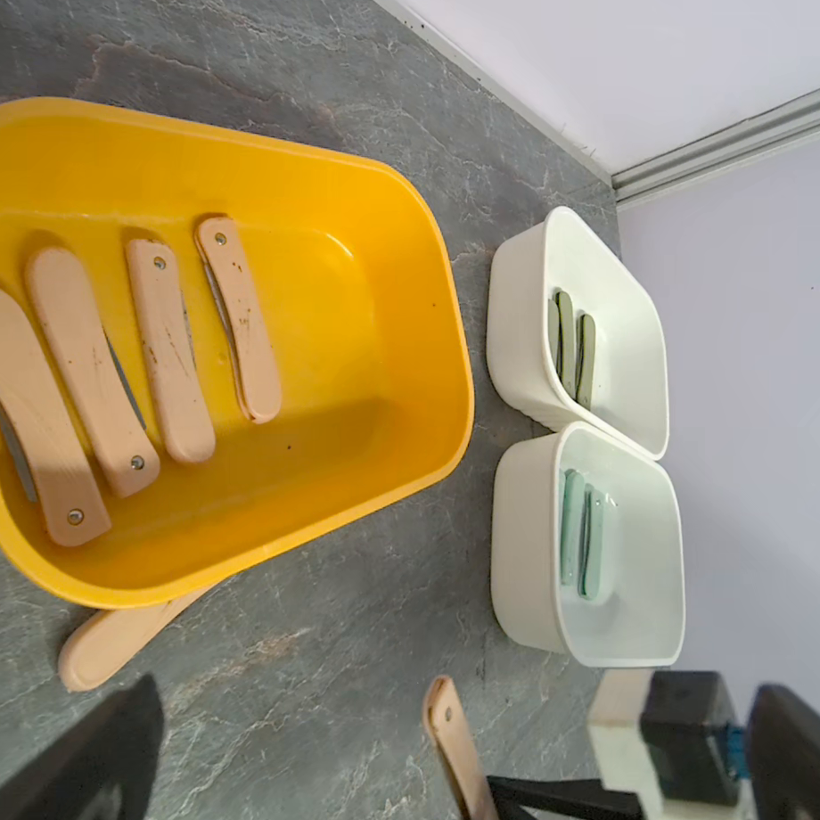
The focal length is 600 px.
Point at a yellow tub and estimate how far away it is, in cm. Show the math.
Pixel: (55, 170)
Edges: (153, 116), (245, 567)
Apparent size = √((245 − 153)² + (567 − 116)²) = 460 px
Actual size ≈ 16.5 cm
Depth = focal length × actual size / apparent size = 600 × 16.5 / 460 = 21.5 cm
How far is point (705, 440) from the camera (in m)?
0.744
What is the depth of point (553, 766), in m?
0.479
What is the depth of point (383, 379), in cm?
38.7
